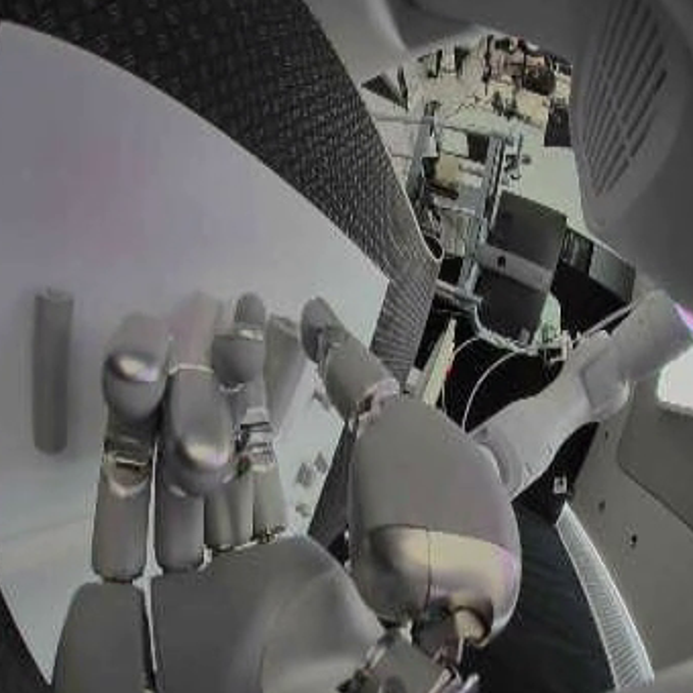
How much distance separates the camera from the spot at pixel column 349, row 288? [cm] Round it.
About 27 centimetres.
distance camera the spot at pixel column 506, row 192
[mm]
About 1135 millimetres.
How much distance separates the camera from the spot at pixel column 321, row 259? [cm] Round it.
About 21 centimetres.
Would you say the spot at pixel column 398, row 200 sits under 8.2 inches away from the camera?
No.
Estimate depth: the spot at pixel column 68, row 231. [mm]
About 61 millimetres.
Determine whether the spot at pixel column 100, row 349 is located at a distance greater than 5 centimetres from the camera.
Yes.
